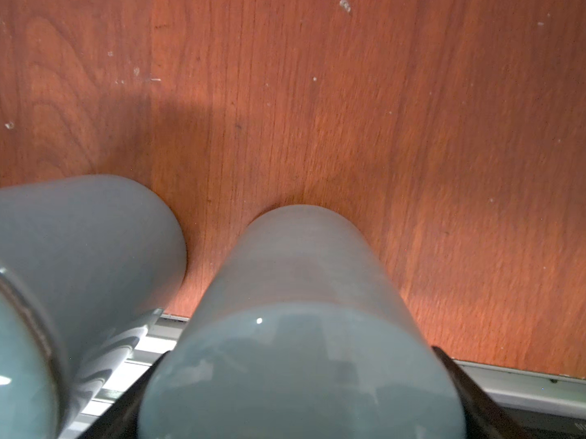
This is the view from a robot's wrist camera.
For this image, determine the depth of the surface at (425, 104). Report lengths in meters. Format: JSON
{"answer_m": 0.124}
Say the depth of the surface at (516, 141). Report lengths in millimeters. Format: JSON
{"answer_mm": 125}
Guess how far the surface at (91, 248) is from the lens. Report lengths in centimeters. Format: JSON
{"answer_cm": 9.2}
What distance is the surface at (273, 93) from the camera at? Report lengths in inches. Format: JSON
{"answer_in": 5.0}
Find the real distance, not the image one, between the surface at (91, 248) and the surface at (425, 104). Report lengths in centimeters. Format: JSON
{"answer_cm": 14.3}
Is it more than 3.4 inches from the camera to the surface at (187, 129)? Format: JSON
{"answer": true}
